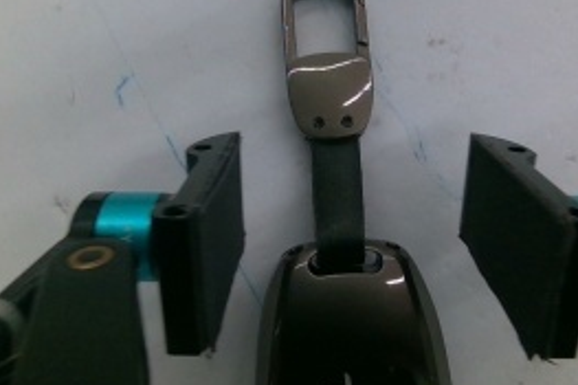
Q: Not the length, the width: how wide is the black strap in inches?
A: 0.4 inches.
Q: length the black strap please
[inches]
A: 1.2 inches.
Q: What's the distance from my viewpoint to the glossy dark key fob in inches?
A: 3.8 inches.
